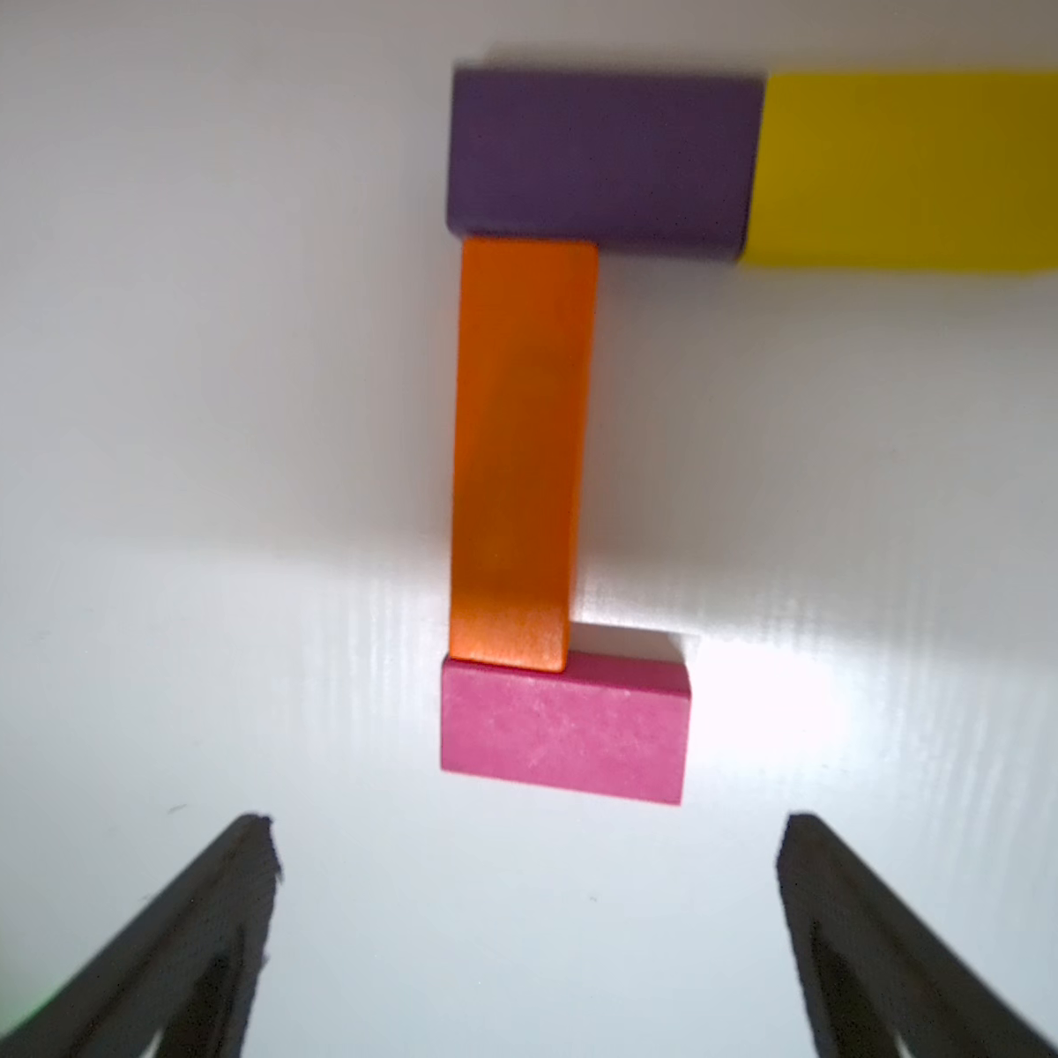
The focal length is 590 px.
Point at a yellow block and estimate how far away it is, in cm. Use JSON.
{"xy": [913, 170], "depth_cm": 11.2}
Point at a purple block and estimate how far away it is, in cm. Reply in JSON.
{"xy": [608, 160], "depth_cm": 11.8}
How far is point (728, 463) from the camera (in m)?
0.137
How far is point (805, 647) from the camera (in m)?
0.142
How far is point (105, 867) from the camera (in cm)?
18.1
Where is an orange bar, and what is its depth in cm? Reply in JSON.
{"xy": [525, 292], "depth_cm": 12.3}
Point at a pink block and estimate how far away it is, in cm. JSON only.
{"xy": [584, 729], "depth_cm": 14.0}
